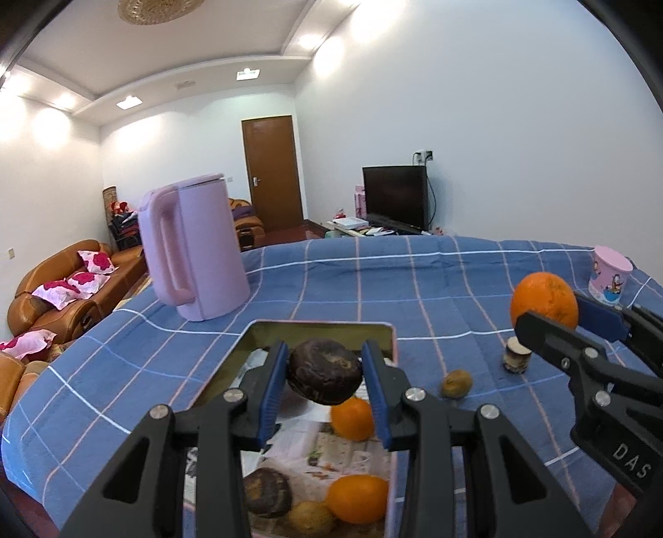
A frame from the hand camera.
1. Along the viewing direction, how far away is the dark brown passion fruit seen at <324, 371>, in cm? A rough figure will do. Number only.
10
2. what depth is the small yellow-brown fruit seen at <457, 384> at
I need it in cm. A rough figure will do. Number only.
18
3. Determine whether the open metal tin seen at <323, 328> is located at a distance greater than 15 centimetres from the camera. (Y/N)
Y
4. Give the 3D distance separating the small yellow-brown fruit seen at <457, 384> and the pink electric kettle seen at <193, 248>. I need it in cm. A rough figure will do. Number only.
35
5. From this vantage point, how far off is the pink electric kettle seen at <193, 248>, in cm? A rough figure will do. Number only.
32
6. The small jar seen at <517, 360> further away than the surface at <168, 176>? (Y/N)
N
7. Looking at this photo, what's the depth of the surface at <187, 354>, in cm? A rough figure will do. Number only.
28
